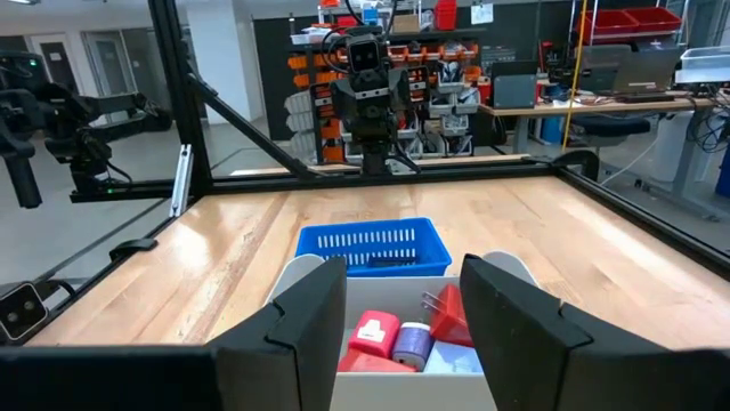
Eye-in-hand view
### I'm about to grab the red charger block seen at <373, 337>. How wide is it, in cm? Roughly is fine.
3 centimeters

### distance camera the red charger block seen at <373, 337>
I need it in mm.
289 millimeters

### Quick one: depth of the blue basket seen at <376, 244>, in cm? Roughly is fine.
44 centimeters

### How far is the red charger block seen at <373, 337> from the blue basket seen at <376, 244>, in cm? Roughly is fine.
16 centimeters

